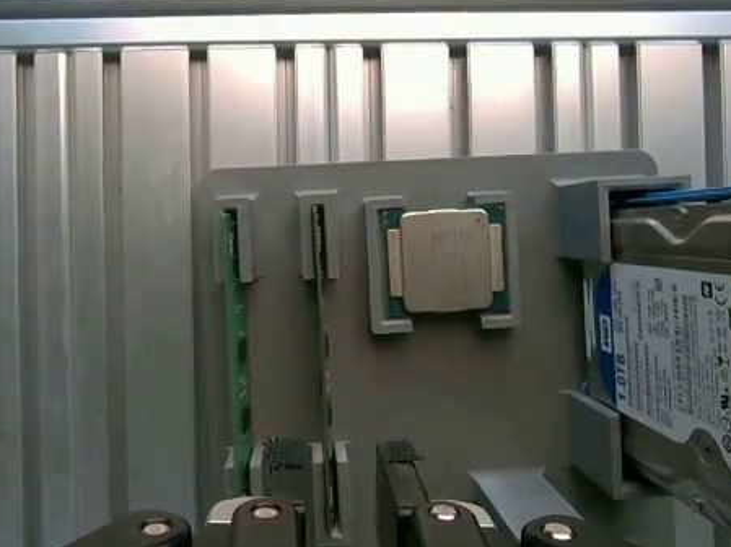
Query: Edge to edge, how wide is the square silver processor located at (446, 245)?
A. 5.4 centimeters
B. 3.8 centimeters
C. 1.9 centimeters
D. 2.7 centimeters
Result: B
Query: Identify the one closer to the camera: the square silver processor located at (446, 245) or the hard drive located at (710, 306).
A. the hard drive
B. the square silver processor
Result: A
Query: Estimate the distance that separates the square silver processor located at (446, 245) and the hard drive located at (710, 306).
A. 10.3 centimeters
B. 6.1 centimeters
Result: A
